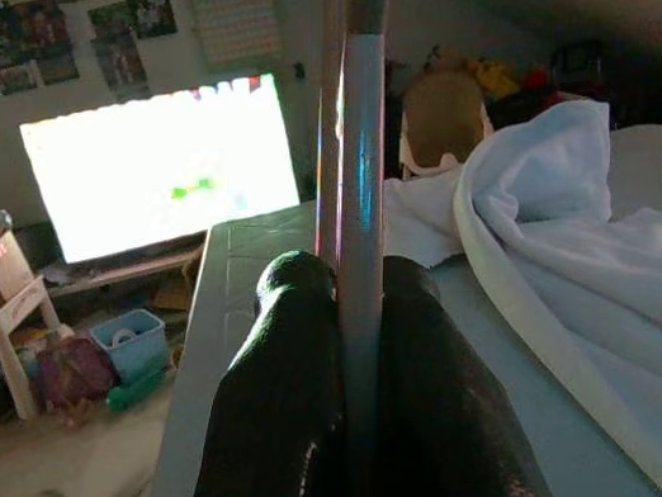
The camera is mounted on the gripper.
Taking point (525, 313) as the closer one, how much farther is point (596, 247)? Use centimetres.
6.8 cm
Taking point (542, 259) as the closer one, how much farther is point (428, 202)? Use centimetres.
16.4 cm
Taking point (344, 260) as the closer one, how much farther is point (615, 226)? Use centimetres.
29.4 cm
